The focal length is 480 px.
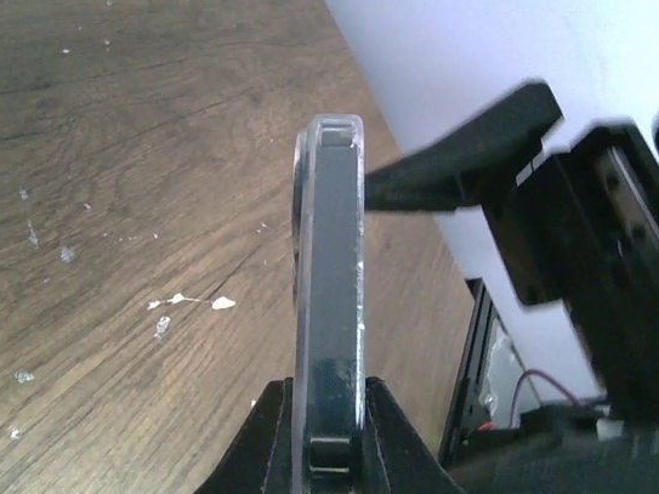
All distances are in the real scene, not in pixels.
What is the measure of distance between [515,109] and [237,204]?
236 millimetres

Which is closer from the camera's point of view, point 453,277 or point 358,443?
point 358,443

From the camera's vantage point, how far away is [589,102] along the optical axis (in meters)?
0.59

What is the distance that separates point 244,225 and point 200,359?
110 millimetres

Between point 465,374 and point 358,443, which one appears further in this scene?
point 465,374

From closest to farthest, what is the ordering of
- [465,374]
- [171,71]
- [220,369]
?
1. [220,369]
2. [171,71]
3. [465,374]

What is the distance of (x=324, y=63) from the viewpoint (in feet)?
1.79

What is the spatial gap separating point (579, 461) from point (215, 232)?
26.1cm

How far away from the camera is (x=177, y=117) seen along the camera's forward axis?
0.34m

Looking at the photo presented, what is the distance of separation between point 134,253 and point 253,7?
300 mm

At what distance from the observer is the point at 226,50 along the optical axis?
40.3cm

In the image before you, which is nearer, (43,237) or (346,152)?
(346,152)

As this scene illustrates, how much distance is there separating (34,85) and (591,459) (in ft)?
0.99

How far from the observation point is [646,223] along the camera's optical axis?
159mm

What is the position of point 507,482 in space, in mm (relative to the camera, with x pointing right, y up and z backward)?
(50, -66, -135)

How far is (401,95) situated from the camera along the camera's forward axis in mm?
673

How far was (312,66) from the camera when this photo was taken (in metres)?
0.52

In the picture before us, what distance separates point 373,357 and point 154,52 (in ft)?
1.05

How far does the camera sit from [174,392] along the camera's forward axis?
274 millimetres

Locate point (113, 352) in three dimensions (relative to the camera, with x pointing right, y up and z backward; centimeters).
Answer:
(-11.5, -5.6, -25.1)

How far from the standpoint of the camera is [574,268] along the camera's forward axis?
0.606 feet

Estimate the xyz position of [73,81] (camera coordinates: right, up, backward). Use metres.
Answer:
(-0.152, 0.098, -0.275)

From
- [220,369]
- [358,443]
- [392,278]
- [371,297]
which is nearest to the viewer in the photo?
[358,443]
